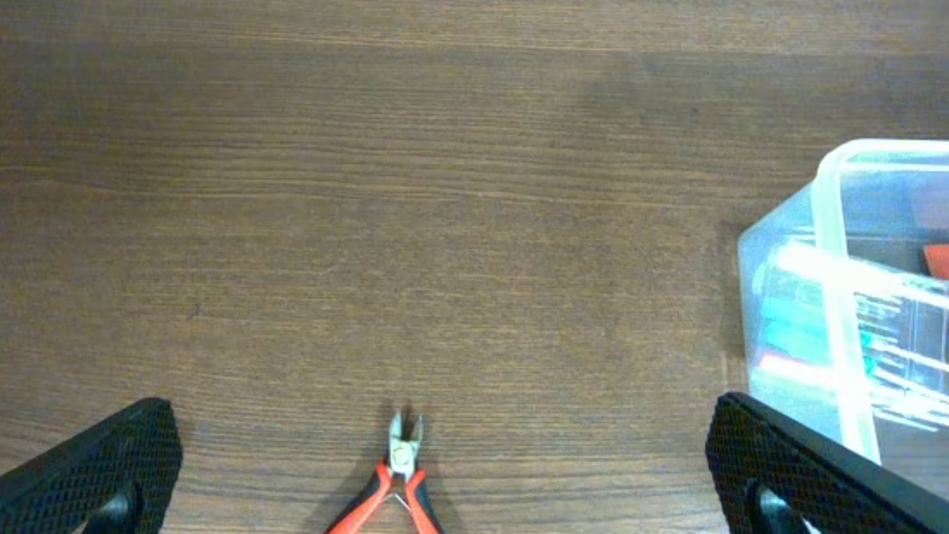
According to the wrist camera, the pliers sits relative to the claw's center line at 156 mm down.
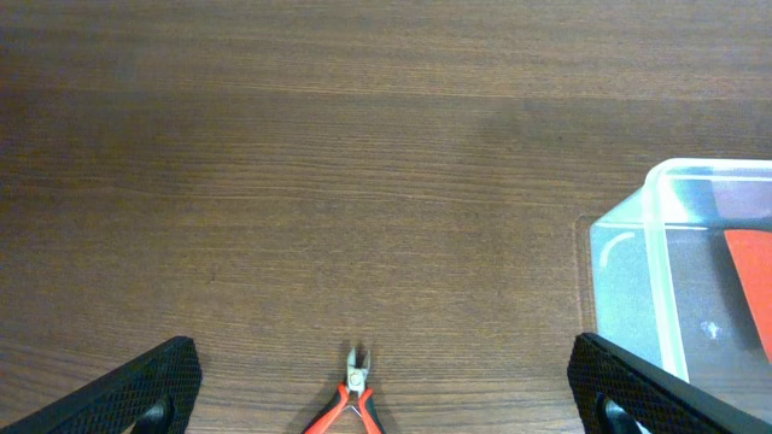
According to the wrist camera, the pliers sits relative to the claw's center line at 157 mm down.
